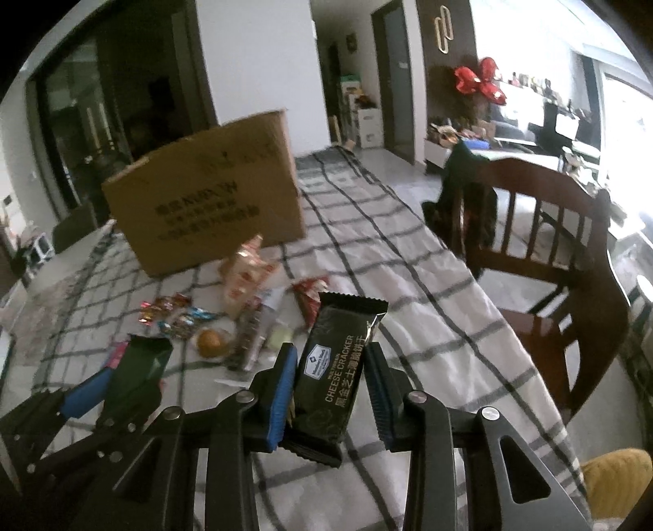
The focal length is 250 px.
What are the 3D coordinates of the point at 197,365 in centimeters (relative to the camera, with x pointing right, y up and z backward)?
(-11.4, -7.2, -18.6)

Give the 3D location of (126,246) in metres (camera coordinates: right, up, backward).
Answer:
(-0.430, 0.074, -0.398)

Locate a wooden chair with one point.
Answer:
(548, 267)

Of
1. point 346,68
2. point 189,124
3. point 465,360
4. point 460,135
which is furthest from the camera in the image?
point 346,68

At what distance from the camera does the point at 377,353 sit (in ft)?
0.350

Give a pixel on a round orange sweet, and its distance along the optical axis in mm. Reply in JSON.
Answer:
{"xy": [210, 341], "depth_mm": 191}

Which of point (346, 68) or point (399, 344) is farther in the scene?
point (346, 68)

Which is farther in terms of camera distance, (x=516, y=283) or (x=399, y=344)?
(x=516, y=283)

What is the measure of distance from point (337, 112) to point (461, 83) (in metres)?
2.317

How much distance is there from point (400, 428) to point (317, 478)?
0.310ft

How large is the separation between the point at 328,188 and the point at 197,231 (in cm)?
23.8

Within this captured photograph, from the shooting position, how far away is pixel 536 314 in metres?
0.427

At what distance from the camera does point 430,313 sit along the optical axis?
197 millimetres

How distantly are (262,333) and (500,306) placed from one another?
126.8cm

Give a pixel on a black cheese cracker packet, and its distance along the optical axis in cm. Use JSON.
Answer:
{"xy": [341, 364], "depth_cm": 11.2}

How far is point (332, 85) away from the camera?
3.164 meters

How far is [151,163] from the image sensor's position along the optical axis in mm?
191

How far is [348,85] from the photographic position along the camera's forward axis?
308.8cm

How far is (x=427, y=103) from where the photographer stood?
1.829 m

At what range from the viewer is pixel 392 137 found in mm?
2973
